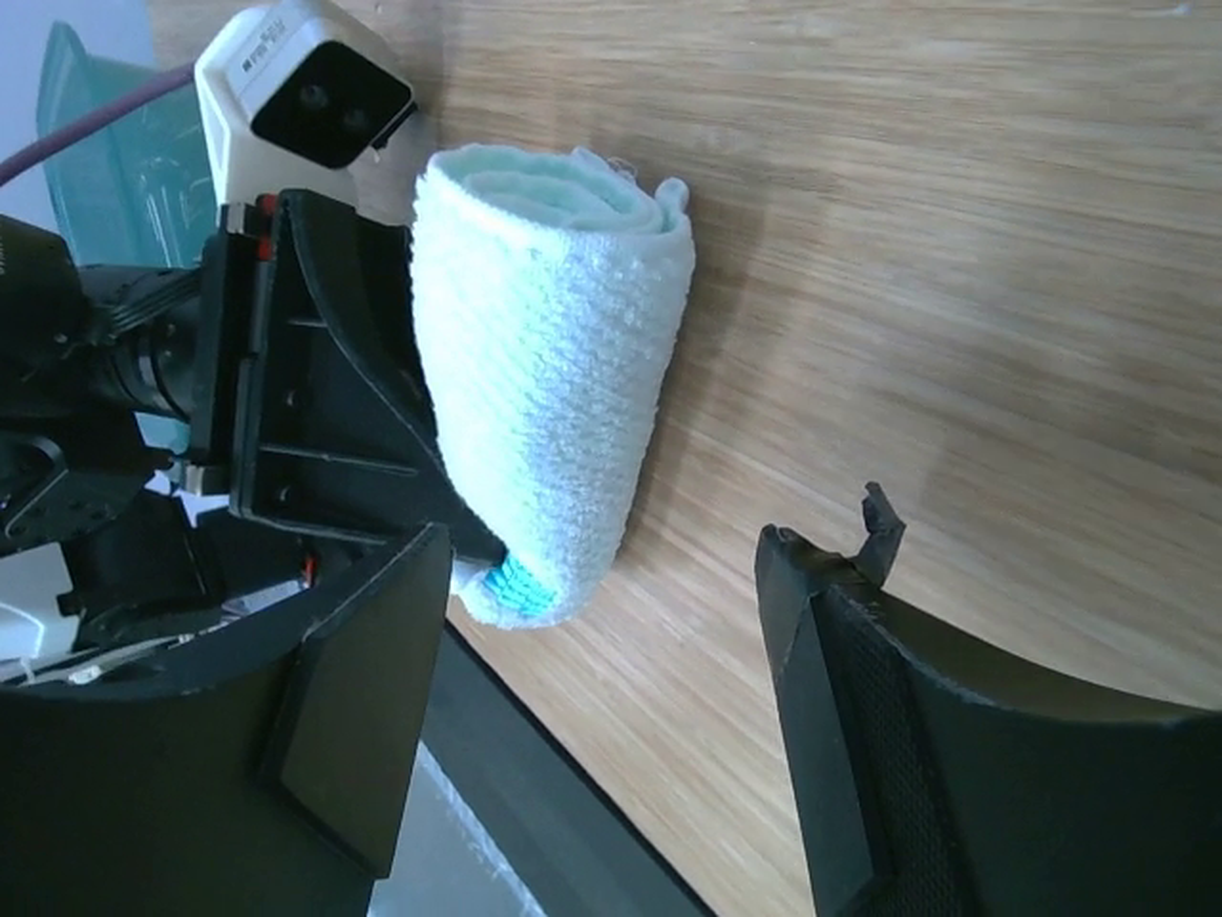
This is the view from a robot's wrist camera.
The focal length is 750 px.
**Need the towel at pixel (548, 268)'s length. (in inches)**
5.0

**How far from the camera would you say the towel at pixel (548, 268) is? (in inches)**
6.1

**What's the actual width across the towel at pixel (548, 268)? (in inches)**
2.3

